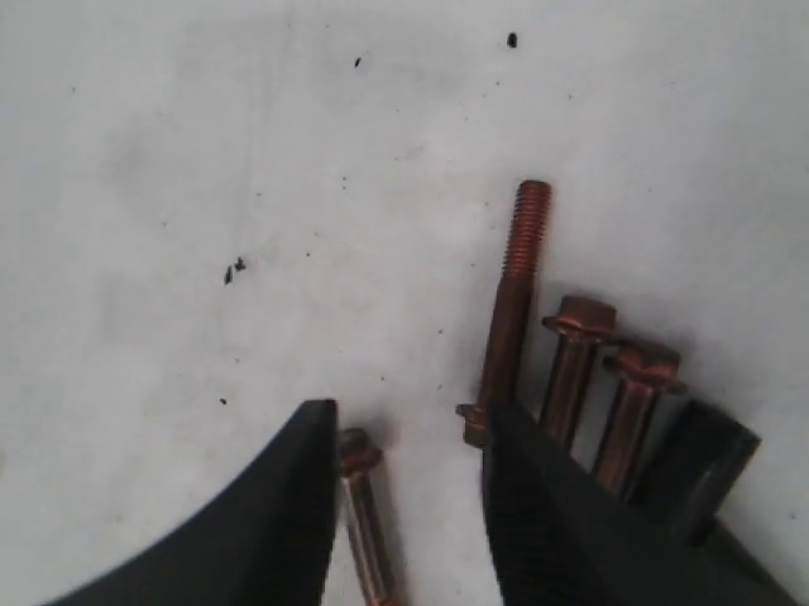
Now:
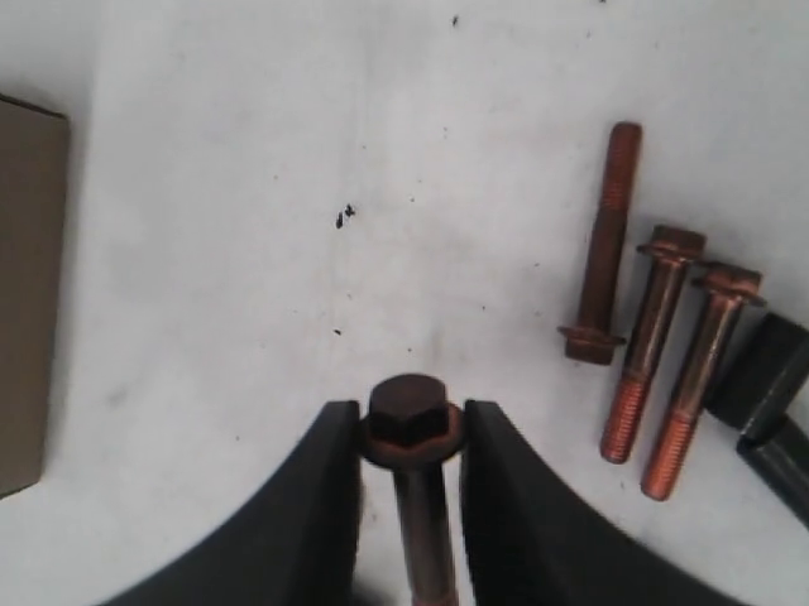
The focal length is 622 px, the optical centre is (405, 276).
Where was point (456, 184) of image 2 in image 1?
[355, 240]
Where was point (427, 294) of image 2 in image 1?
[322, 361]
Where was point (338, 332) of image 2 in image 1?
[223, 401]
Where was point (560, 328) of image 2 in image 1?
[460, 407]
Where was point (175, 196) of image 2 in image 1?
[55, 242]
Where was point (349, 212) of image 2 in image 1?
[239, 266]
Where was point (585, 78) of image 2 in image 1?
[494, 129]
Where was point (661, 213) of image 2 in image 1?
[574, 281]
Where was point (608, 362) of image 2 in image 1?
hidden
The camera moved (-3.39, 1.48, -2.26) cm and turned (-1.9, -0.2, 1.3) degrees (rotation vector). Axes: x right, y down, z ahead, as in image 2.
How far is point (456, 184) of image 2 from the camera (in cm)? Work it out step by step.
In image 1: (355, 240)
Lens distortion: small
With the camera's turn undone = (355, 240) rotated by (1.9, 0.2, -1.3) degrees = (356, 220)
Shift in x = 356 - 456 = -100 px
Pixels from centre = 356 - 405 = -49 px
Depth = (focal length × move right - pixels from centre × move ahead) / shift = (622 × (-3.39) - (-49) × (-2.26)) / (-100) = (-2108.58 - 110.74) / (-100) = -2219.32 / (-100) = 22.2 cm
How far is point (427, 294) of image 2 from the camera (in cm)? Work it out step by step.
In image 1: (322, 361)
Lens distortion: small
With the camera's turn undone = (322, 361) rotated by (1.9, 0.2, -1.3) degrees = (326, 342)
Shift in x = 326 - 427 = -101 px
Pixels from centre = 326 - 405 = -79 px
Depth = (focal length × move right - pixels from centre × move ahead) / shift = (622 × (-3.39) - (-79) × (-2.26)) / (-101) = (-2108.58 - 178.54) / (-101) = -2287.12 / (-101) = 22.6 cm
